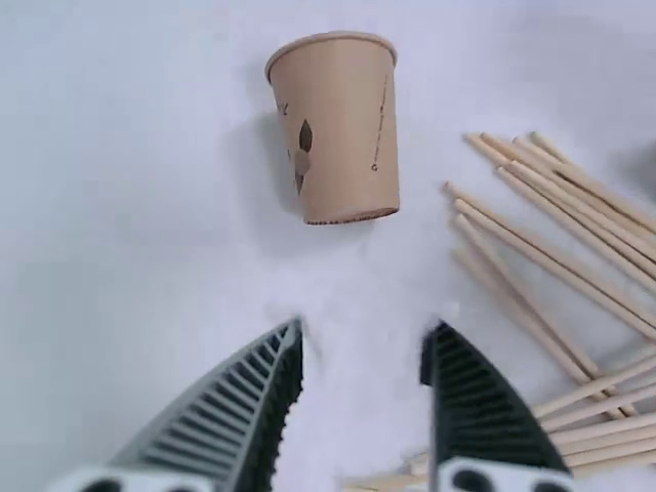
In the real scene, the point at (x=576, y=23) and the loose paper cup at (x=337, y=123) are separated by 17.3 cm, point to point.
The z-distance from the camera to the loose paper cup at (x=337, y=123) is 21.6 cm.
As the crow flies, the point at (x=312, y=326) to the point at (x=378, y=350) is 3.9 cm.
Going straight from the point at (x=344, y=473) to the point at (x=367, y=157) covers 16.5 cm.
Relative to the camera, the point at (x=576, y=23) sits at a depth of 27.6 cm.
